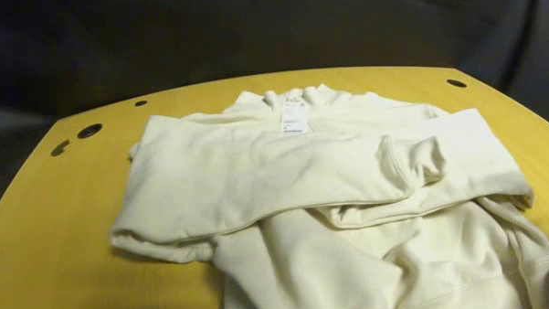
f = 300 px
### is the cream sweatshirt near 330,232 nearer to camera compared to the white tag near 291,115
Yes

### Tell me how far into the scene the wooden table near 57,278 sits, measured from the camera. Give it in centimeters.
About 21.1 centimeters from the camera.

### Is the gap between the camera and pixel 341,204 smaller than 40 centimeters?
Yes

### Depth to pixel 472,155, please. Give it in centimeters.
The camera is 29.3 centimeters from pixel 472,155.

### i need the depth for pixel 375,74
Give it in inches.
Roughly 25.1 inches from the viewpoint.

